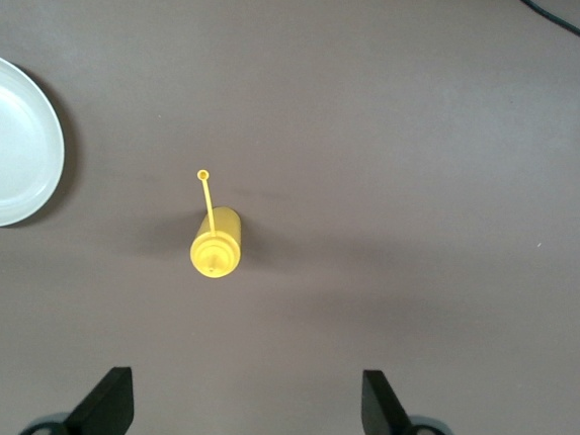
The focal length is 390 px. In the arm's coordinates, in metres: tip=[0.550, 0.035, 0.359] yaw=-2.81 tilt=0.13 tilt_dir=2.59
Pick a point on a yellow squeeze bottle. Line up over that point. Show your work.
Yellow squeeze bottle: pixel (217, 244)
Spot straight below the gripper: (243, 224)
Gap right in the image ≈ -0.026 m
Gap up in the image ≈ 0.009 m, after correcting for the viewing angle (in raw pixels, the point is below the landing spot)
Image right, in the arm's axes = (cos(yaw), sin(yaw)) = (cos(-2.81), sin(-2.81)) = (-0.946, -0.326)
Image up, in the arm's axes = (-sin(yaw), cos(yaw)) = (0.326, -0.946)
Move = gap right · image right + gap up · image up = -0.026 · (-0.946, -0.326) + 0.009 · (0.326, -0.946) = (0.028, 0.000) m
Target = tip + move = (0.550, 0.035) + (0.028, 0.000) = (0.578, 0.035) m
Length of the move = √(0.028² + 0.000²) = 0.028 m
Lined up before moving (within 0.02 m)? 0.028 ≥ 0.02, so no
